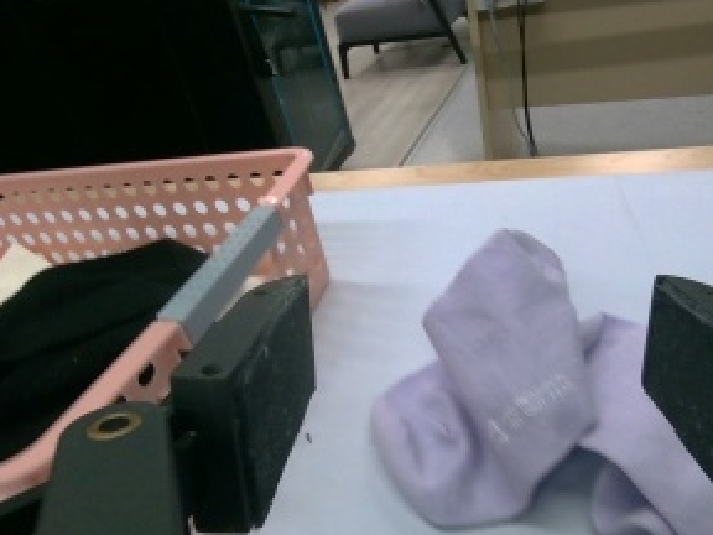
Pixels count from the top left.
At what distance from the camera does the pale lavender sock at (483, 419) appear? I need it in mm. Close to 197 mm.
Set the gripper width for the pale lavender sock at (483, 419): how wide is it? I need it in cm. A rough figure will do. Somewhere near 7 cm.
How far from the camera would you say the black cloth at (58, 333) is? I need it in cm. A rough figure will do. Looks like 27 cm.
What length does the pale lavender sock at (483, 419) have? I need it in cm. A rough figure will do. My estimate is 10 cm.
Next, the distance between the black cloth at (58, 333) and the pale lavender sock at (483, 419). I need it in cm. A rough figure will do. My estimate is 22 cm.
